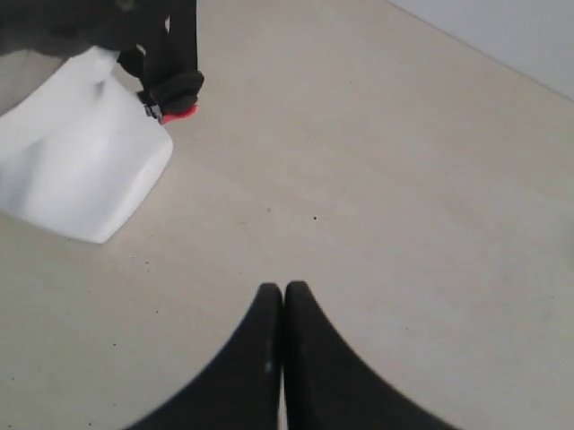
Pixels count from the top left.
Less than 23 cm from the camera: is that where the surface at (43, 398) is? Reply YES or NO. NO.
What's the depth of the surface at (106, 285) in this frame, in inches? Approx. 15.2 in.
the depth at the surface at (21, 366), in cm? Approx. 35.0 cm.
